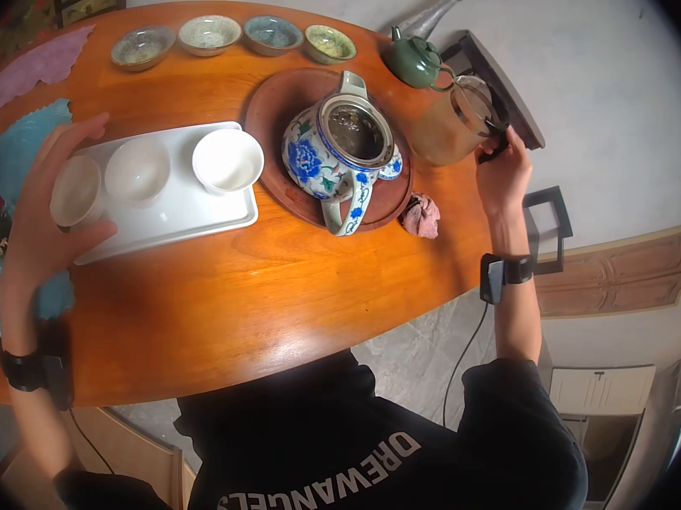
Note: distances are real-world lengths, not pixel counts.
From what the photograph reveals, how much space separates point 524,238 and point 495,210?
5.8 cm

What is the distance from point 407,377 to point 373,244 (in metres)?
1.207

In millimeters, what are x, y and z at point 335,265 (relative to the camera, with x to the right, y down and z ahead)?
(-6, 12, 312)

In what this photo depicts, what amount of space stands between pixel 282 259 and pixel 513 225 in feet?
0.981

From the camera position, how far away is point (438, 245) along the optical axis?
0.406 metres

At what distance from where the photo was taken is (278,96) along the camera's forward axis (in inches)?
10.85

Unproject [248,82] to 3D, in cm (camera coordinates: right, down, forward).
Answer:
(-11.9, -22.7, 27.3)

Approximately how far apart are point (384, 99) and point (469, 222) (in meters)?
0.281

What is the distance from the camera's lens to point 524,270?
0.989 ft

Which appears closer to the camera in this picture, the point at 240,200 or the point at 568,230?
the point at 240,200

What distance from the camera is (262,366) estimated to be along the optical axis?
0.252 m

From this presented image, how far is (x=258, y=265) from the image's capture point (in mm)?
265

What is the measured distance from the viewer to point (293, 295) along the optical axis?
0.281 metres

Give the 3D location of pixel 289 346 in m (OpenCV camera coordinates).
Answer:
(-0.054, 0.100, 0.267)

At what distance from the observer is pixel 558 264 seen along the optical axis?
131.3 centimetres

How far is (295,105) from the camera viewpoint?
29.0cm

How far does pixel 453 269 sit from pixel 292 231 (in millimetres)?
286

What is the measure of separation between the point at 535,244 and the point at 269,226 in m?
2.049

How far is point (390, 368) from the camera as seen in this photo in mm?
1240
